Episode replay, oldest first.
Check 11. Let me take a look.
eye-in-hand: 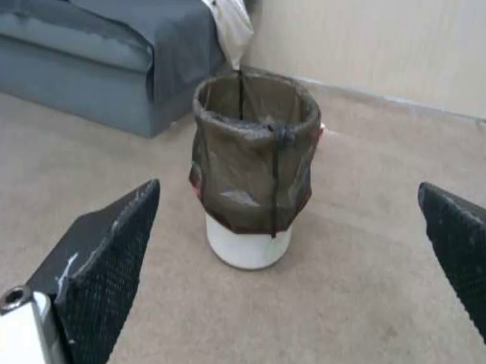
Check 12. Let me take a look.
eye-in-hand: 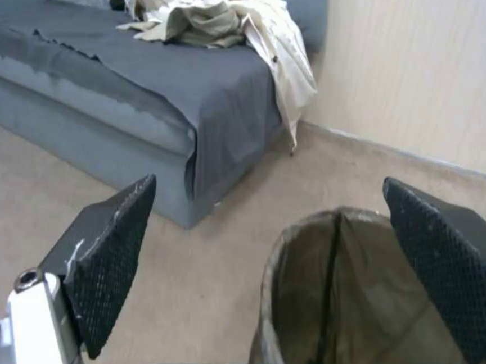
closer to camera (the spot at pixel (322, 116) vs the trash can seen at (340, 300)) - The trash can seen at (340, 300).
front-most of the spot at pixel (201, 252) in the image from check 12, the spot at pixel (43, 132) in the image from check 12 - The spot at pixel (201, 252) in the image from check 12.
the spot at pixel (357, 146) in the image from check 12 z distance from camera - 1.123 m.
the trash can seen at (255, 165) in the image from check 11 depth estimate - 0.532 m.
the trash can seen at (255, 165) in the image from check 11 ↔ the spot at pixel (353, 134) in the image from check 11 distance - 0.742 m.
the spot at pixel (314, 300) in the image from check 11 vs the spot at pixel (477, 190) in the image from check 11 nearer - The spot at pixel (314, 300) in the image from check 11.
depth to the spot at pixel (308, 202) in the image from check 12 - 0.829 m.
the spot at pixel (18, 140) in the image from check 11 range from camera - 0.940 m.
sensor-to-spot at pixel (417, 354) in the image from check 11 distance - 0.529 m.
